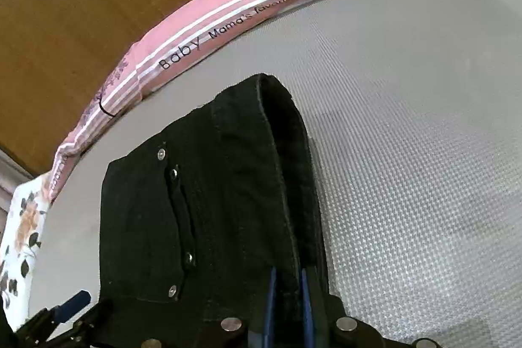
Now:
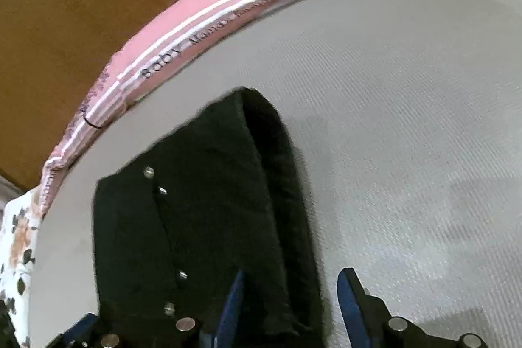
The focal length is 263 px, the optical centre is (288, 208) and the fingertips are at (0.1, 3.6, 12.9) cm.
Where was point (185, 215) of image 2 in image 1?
[197, 200]
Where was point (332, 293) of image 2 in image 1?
[340, 287]
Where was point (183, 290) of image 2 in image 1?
[193, 277]
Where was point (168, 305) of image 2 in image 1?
[172, 288]
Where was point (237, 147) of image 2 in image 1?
[253, 132]
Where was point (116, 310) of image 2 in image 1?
[120, 293]
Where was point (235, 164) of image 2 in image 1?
[251, 150]
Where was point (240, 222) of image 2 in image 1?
[254, 208]
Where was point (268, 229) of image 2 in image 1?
[282, 217]
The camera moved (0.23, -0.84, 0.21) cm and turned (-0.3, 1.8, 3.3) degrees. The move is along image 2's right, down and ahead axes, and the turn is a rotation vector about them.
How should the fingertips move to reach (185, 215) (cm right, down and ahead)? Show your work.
In image 1: (197, 200)
Lens distortion: too large to triangulate
Depth ≈ 16.7 cm
Right of the camera ≈ -6.9 cm
Down from the camera ≈ 0.5 cm
Offset = (right, down, depth) − fingertips = (-6.9, 0.5, 16.7) − (0.1, 3.6, 12.9) = (-7.0, -3.1, 3.8) cm
Between the fingers? no
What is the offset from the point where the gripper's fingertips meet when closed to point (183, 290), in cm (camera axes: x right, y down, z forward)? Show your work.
In image 1: (193, 277)
Lens distortion: too large to triangulate
Depth ≈ 15.9 cm
Right of the camera ≈ -6.9 cm
Down from the camera ≈ 5.5 cm
Offset = (right, down, depth) − fingertips = (-6.9, 5.5, 15.9) − (0.1, 3.6, 12.9) = (-7.0, 1.9, 3.0) cm
Between the fingers? no
